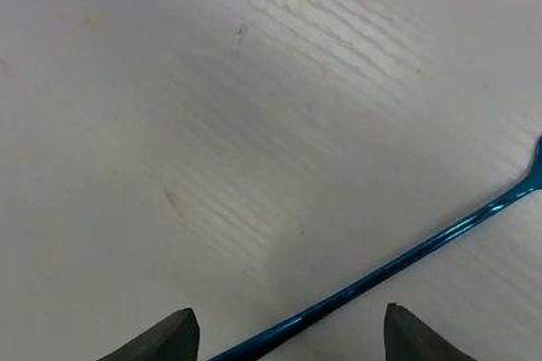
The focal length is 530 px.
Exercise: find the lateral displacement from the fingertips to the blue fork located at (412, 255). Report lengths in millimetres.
41 mm to the right.

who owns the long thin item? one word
Unknown

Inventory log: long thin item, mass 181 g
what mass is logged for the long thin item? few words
181 g

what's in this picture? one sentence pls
A thin, shiny blue metallic handle, maybe from a utensil, lies diagonally on a scuffed whitish surface, with two dark gripper fingertips at the bottom edge.

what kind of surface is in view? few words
Pale, scuffed wood-grain tabletop

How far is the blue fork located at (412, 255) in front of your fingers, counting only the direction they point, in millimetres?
About 35 mm.

